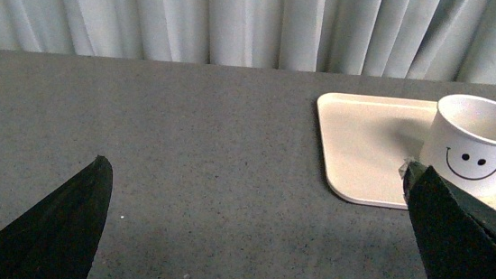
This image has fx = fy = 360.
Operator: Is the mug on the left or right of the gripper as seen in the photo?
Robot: right
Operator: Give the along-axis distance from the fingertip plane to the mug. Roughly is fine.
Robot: 206 millimetres
